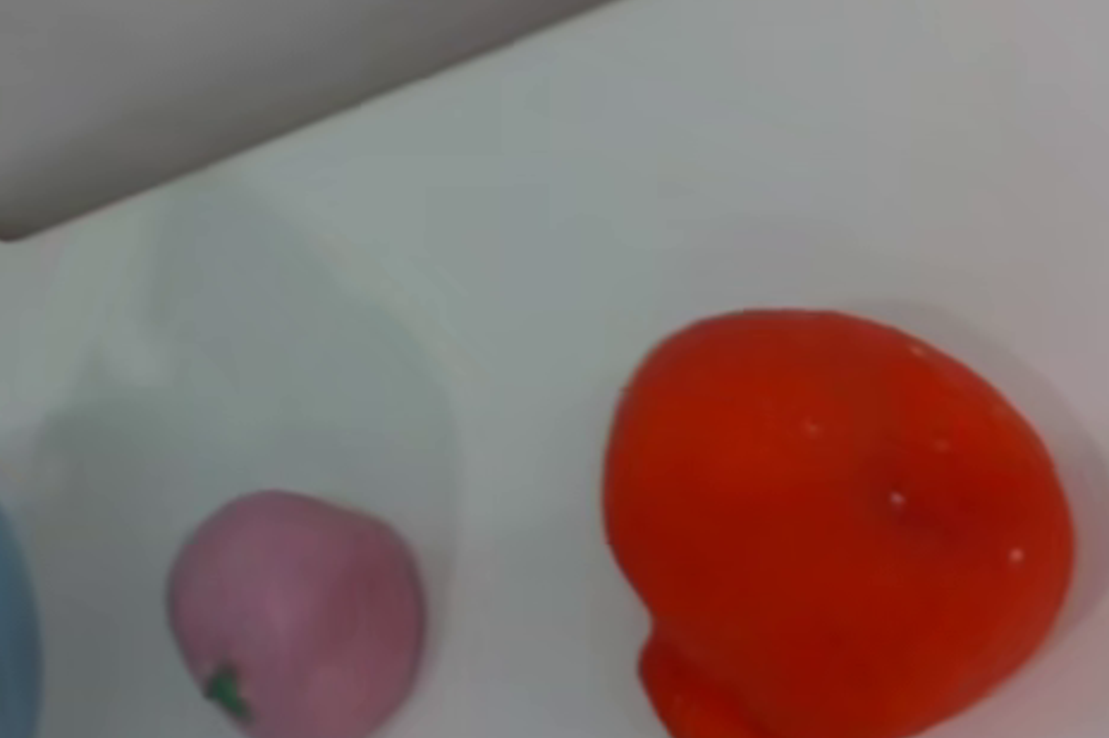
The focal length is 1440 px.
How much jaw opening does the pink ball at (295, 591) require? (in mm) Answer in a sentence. The span of the pink ball at (295, 591) from edge to edge is 64 mm.
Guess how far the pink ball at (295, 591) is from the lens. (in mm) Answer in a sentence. Looking through the camera, the pink ball at (295, 591) is about 330 mm away.
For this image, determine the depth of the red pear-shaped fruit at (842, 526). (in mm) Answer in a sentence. The red pear-shaped fruit at (842, 526) sits 235 mm from the camera.
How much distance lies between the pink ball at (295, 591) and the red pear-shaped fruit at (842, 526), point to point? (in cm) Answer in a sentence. The segment joining the pink ball at (295, 591) and the red pear-shaped fruit at (842, 526) has a length of 13.6 cm.
